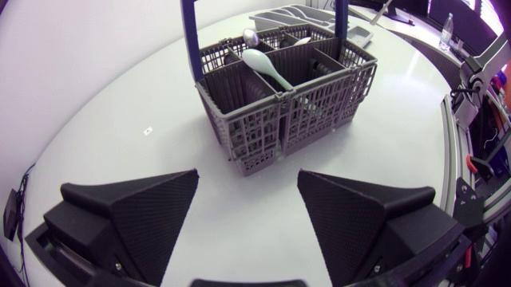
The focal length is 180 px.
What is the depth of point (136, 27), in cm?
46.4
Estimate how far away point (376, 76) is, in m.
0.346
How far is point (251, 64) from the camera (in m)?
0.195
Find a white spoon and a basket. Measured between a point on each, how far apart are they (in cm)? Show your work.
White spoon: at (258, 60), depth ≈ 19.2 cm
Basket: at (268, 119), depth ≈ 17.1 cm
Gap across the image ≈ 6.7 cm
Depth gap = 19.2 - 17.1 = 2.1 cm
Straight-line distance = √(gap across the image² + depth gap²) = √(6.7² + 2.1²) = 7.0 cm
